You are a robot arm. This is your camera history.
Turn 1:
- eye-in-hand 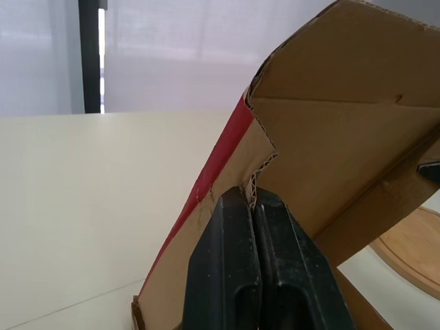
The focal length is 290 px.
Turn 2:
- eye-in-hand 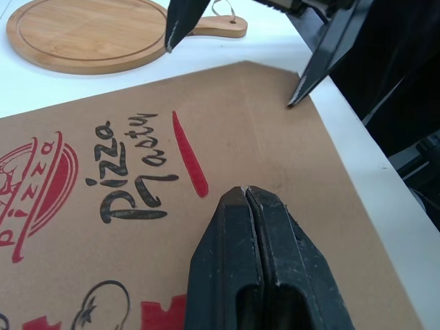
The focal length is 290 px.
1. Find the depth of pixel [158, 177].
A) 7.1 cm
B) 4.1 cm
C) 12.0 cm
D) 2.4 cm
C
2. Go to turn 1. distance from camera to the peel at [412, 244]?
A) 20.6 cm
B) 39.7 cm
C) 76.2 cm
B
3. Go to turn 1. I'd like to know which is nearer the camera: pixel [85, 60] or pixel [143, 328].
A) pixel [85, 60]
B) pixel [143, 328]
B
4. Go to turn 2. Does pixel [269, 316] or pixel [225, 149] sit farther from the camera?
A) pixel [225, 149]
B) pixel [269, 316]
A
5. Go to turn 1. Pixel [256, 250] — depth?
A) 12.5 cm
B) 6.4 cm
B
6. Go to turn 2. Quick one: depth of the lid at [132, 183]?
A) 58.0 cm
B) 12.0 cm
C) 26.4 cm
B
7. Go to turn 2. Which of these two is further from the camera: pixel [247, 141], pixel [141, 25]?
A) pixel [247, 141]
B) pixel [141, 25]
B
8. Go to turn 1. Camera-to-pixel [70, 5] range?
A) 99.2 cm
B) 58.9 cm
B
